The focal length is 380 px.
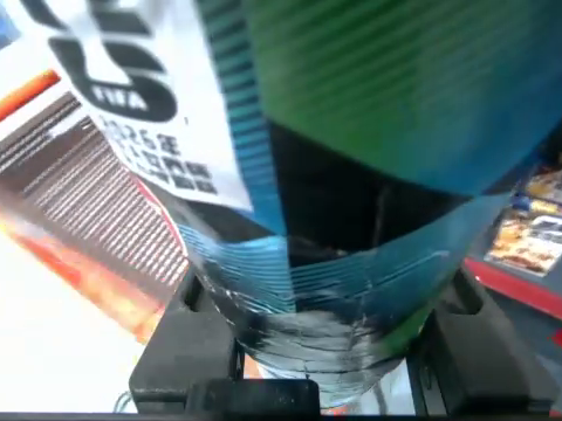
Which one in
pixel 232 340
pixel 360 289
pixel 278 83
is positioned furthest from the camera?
pixel 232 340

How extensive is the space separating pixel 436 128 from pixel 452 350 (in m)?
0.05

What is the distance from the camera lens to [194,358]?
0.252 feet

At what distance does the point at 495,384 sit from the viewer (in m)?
0.07

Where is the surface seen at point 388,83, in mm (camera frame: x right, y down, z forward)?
(10, -12, 35)

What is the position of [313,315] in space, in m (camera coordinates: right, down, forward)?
(0.006, 0.017, 0.065)

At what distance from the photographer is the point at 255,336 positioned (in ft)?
0.25

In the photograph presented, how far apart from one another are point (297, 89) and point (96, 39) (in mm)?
19

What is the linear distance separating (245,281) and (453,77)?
1.59 inches

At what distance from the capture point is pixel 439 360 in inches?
3.11

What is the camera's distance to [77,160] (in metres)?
0.53

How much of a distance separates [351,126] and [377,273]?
0.086 ft

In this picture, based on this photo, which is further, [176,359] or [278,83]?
[176,359]

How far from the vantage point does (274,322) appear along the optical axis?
6.9 cm

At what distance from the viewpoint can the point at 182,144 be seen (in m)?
0.04

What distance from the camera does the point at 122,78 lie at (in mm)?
38

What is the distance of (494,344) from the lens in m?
0.08

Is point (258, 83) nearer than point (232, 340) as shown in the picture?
Yes

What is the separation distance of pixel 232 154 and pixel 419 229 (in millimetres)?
27

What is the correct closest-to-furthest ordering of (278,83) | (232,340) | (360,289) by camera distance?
(278,83) < (360,289) < (232,340)

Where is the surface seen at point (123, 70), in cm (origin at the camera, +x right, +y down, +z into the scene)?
(-1.5, -1.4, 3.8)

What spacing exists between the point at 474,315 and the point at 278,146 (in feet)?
0.22
